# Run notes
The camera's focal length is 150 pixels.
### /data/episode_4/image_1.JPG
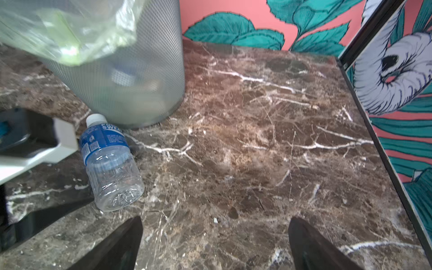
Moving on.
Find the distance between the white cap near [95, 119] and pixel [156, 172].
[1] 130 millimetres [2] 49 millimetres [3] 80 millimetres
[1] 130 millimetres

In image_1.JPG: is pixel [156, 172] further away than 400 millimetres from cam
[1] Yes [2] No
[2] No

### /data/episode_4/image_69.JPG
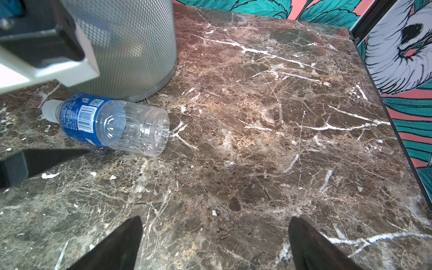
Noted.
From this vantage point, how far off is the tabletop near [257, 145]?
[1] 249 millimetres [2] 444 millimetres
[1] 249 millimetres

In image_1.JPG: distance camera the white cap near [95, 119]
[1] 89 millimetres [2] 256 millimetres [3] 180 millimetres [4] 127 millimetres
[2] 256 millimetres

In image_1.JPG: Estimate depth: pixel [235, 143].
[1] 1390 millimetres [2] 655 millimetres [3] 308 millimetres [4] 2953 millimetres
[3] 308 millimetres

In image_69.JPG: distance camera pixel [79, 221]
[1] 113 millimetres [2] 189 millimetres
[2] 189 millimetres

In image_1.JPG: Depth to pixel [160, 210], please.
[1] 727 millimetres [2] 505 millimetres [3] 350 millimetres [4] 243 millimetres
[4] 243 millimetres

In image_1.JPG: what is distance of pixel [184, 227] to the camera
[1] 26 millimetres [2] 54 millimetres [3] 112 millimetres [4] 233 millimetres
[4] 233 millimetres

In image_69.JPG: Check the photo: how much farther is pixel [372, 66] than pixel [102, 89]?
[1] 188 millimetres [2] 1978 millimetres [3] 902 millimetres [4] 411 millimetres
[1] 188 millimetres

